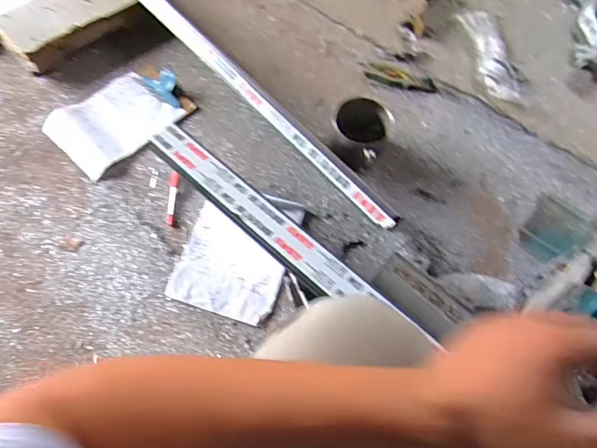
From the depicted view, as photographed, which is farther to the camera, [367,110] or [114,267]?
[367,110]

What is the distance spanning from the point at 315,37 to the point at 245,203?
2.003ft

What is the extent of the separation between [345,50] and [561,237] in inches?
29.93

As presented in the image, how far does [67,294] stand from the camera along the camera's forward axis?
82.1 cm

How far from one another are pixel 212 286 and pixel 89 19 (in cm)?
78.8

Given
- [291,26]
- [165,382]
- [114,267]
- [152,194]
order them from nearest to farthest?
[165,382]
[114,267]
[152,194]
[291,26]

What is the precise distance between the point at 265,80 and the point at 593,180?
0.790 m

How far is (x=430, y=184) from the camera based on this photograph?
1.026m

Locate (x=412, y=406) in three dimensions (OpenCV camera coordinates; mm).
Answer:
(67, 109, 263)

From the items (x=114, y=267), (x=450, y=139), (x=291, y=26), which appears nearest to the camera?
(x=114, y=267)

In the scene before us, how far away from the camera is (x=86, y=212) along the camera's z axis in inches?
36.13

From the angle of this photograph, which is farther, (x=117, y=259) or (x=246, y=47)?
(x=246, y=47)

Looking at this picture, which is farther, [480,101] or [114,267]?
[480,101]

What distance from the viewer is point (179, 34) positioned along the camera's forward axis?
112.1 centimetres

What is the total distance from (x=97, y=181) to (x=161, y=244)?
0.728 feet

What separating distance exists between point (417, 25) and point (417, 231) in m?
0.652

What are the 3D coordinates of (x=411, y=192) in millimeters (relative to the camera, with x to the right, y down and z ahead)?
(247, -66, 1021)

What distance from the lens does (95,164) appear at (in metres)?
0.981

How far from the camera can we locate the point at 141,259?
0.878 m

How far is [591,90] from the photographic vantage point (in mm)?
1197

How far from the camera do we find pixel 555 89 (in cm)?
121.9

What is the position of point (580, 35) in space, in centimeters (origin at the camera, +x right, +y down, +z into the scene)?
(72.9, -48.6, 126.9)

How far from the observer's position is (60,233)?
2.902 ft
